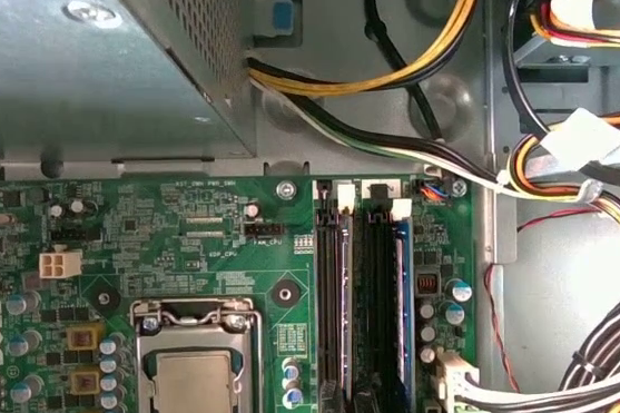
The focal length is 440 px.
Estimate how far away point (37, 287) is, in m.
0.18
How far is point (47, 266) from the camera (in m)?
0.17
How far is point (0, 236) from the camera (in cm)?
18.1
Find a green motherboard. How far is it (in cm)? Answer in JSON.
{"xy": [133, 232], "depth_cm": 18.2}
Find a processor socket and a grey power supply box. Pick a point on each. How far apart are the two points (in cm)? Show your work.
Processor socket: at (193, 384), depth ≈ 17.9 cm
Grey power supply box: at (87, 53), depth ≈ 6.9 cm
Difference in the image plane ≈ 9.3 cm
Depth difference = 17.9 − 6.9 = 11.0 cm
Distance = √(difference in the image plane² + depth difference²) = √(9.3² + 11.0²) = 14.4 cm
